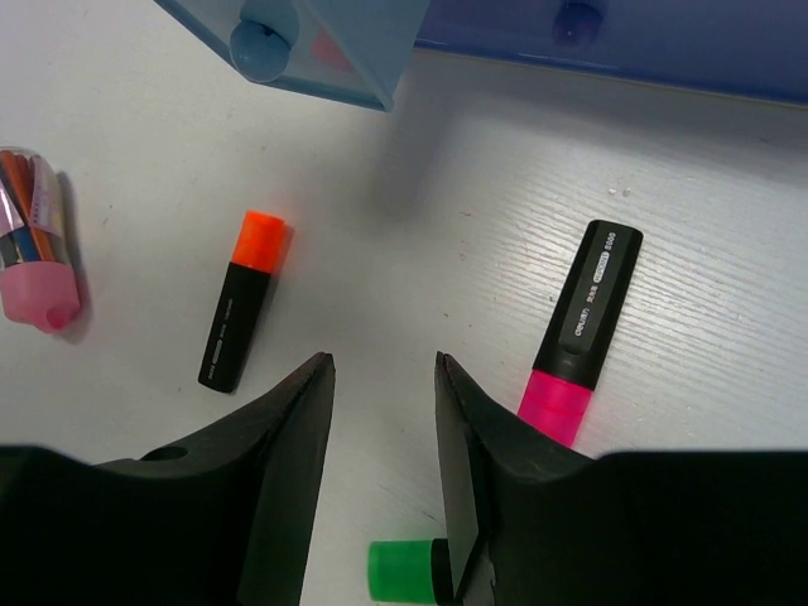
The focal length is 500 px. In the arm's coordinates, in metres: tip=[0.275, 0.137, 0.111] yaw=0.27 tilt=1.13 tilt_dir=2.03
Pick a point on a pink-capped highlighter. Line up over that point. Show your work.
Pink-capped highlighter: pixel (581, 328)
Where the gripper would land: (466, 384)
Gap right in the picture ≈ 0.055 m
Gap up in the picture ≈ 0.022 m
Picture right, in the arm's axes = (cos(yaw), sin(yaw)) = (cos(0.27), sin(0.27)) = (0.964, 0.267)
Picture up, in the arm's axes = (-sin(yaw), cos(yaw)) = (-0.267, 0.964)
Move = gap right · picture right + gap up · picture up = 0.055 · (0.964, 0.267) + 0.022 · (-0.267, 0.964) = (0.047, 0.036) m
New position = tip + move = (0.275, 0.137) + (0.047, 0.036) = (0.322, 0.173) m
Length of the move = √(0.047² + 0.036²) = 0.059 m
Lined up to begin with (within 0.02 m)? 0.059 ≥ 0.02, so no
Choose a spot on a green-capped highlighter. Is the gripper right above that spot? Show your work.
Green-capped highlighter: pixel (404, 570)
Where the gripper would land: (466, 384)
Gap right in the picture ≈ -0.027 m
Gap up in the picture ≈ -0.084 m
Picture right, in the arm's axes = (cos(yaw), sin(yaw)) = (cos(0.27), sin(0.27)) = (0.964, 0.267)
Picture up, in the arm's axes = (-sin(yaw), cos(yaw)) = (-0.267, 0.964)
Move = gap right · picture right + gap up · picture up = -0.027 · (0.964, 0.267) + (-0.084) · (-0.267, 0.964) = (-0.004, -0.088) m
New position = tip + move = (0.275, 0.137) + (-0.004, -0.088) = (0.271, 0.049) m
Length of the move = √((-0.004)² + (-0.088)²) = 0.088 m
Lined up (within 0.02 m)? 0.088 ≥ 0.02, so no
